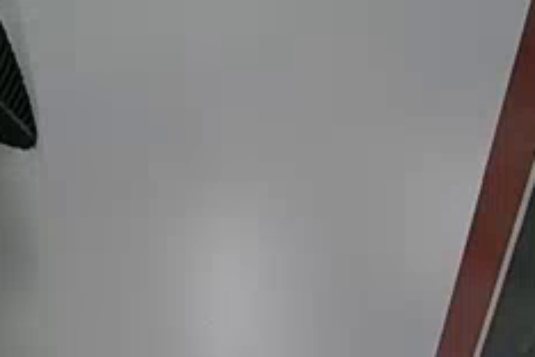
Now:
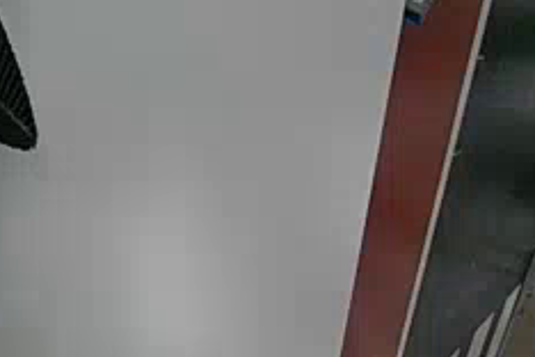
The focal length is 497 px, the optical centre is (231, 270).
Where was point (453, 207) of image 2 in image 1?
[534, 232]
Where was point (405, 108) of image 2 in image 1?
hidden
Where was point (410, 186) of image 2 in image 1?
[488, 208]
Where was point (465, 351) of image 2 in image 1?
out of view
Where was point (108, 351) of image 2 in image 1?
[191, 356]
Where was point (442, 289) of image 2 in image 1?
[517, 319]
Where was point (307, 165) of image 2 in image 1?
[413, 168]
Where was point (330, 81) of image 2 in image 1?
[445, 74]
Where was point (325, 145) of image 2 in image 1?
[434, 146]
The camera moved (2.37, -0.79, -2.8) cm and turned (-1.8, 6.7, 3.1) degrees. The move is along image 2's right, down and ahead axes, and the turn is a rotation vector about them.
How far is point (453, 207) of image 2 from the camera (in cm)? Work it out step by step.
Same point in image 1: (534, 232)
Lens distortion: small
Without the rotation = (534, 232) rotated by (1.8, -6.7, -3.1) degrees = (457, 205)
Disparity in x = 457 - 453 = 4 px, too small to triangulate
Depth by eye: about 315.1 cm
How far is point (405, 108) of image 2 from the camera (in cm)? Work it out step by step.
Same point in image 1: hidden, so can't triangulate
Depth by eye: about 222.2 cm
